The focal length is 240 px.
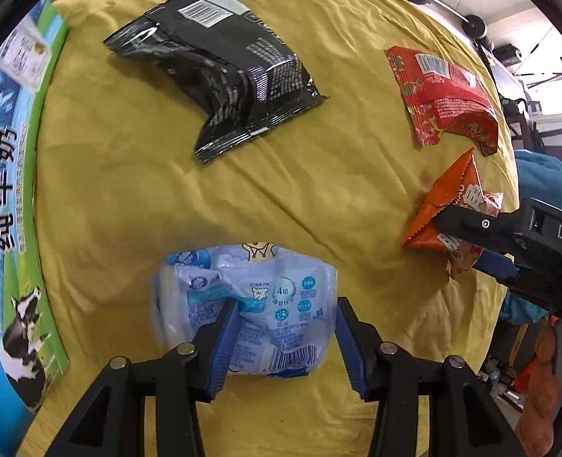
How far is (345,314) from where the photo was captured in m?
0.096

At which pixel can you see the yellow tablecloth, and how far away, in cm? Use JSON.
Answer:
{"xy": [148, 178], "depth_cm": 10.5}

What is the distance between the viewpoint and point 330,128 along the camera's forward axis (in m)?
0.125

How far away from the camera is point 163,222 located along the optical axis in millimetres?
110

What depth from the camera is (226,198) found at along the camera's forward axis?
0.380 feet

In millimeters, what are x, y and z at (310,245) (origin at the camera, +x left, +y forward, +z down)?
(-16, 127, 9)

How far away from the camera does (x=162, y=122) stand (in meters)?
0.103

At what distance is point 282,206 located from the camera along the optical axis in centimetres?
12.3

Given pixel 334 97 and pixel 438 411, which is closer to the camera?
pixel 438 411

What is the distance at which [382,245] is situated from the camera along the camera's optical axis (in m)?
0.136

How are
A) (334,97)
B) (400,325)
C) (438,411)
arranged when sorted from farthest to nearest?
1. (400,325)
2. (334,97)
3. (438,411)

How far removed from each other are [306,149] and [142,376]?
128mm

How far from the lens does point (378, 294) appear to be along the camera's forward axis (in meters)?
0.138

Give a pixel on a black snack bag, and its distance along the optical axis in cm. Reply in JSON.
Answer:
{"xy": [221, 69], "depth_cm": 9.0}

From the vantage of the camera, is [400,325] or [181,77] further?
[400,325]

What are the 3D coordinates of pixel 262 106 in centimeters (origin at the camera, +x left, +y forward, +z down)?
(0.9, 10.7, -6.0)

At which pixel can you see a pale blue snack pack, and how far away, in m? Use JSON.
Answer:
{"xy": [253, 302], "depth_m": 0.098}

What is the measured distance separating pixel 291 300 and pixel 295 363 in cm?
3.6

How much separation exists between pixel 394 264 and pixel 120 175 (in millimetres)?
168

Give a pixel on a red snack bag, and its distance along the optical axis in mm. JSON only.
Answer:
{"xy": [443, 93], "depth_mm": 114}

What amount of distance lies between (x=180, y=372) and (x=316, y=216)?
9.8cm
